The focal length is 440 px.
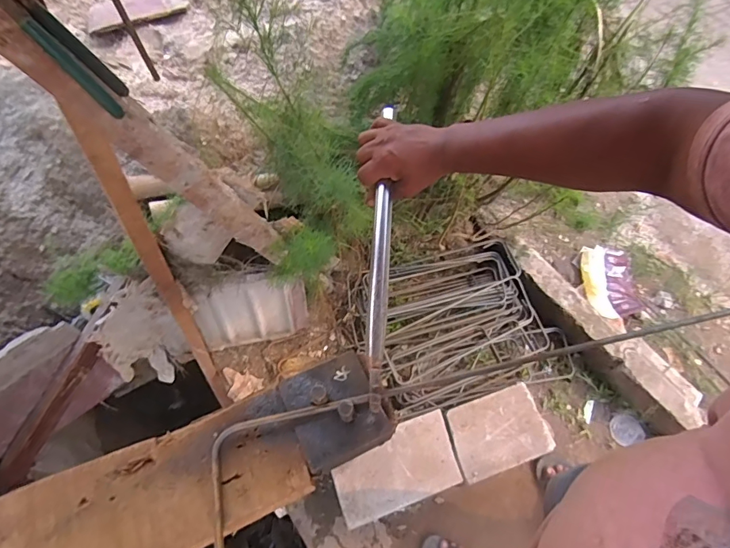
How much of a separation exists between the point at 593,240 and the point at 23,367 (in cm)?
170.2

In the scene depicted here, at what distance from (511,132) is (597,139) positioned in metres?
0.085

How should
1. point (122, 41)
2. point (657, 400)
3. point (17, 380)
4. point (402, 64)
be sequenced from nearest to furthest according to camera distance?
point (402, 64) < point (17, 380) < point (657, 400) < point (122, 41)

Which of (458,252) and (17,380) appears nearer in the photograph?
(17,380)

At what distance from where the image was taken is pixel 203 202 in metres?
0.774

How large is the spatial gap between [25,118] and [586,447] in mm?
1716

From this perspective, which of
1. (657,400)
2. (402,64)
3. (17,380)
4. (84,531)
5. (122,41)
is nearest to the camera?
(84,531)

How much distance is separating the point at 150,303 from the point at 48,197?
0.357 m

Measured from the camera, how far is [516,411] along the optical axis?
3.970 feet

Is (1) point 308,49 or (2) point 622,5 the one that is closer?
(2) point 622,5

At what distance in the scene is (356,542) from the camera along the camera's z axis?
1.154 metres

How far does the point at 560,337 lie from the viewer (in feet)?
4.478

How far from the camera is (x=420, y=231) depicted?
1368 millimetres

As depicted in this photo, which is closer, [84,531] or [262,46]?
[84,531]

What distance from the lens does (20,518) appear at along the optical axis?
40.1 cm

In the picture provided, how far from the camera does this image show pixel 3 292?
1.063 metres

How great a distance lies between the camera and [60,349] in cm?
107.6

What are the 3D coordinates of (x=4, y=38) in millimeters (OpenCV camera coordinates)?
(-353, -231, 442)

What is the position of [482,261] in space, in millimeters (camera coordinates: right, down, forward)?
(389, -42, 1416)

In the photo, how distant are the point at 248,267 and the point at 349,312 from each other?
0.386 meters

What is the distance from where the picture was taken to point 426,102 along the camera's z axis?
953mm

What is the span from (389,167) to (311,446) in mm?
318

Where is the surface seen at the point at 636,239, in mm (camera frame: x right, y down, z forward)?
(983, -125, 1539)
